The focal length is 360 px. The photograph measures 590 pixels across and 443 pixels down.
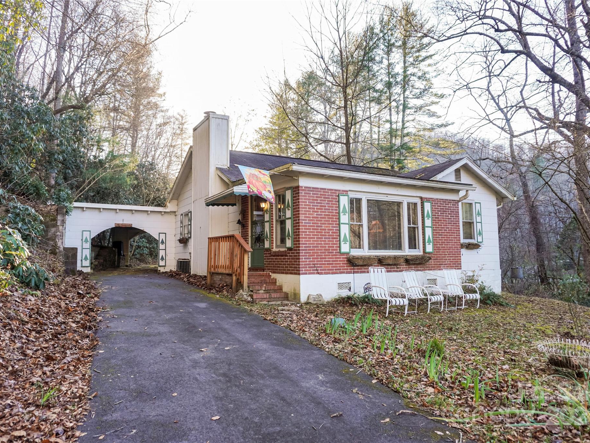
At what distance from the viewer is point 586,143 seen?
24.2 feet

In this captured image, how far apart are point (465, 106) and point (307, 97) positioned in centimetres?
1137

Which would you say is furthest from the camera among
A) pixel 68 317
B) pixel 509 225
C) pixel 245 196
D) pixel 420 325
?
pixel 509 225

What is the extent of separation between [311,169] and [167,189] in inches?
610

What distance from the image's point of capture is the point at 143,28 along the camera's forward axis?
776 cm

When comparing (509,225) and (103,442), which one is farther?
(509,225)

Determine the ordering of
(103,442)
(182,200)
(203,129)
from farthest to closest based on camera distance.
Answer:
(182,200)
(203,129)
(103,442)

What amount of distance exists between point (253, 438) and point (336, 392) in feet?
3.51

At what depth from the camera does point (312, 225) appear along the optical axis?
309 inches

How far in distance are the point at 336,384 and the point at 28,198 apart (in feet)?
38.8

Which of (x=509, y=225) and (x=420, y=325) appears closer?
(x=420, y=325)

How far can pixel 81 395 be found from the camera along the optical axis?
123 inches

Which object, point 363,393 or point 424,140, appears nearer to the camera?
point 363,393

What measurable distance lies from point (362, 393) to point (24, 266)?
5.46 m

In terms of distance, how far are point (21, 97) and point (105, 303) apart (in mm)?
6487

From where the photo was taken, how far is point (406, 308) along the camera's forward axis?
712cm

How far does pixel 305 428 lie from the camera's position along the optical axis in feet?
9.06

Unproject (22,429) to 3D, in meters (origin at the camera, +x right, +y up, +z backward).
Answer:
(-1.85, -1.41, -2.42)

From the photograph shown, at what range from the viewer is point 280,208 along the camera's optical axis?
8.58m

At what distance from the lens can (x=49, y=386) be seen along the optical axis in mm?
3131

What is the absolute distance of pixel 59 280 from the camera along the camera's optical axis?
767 centimetres

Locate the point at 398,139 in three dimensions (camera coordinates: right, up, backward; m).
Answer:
(5.48, 4.37, -19.06)

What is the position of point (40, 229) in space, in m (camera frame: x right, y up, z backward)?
(-6.17, -0.19, -8.66)
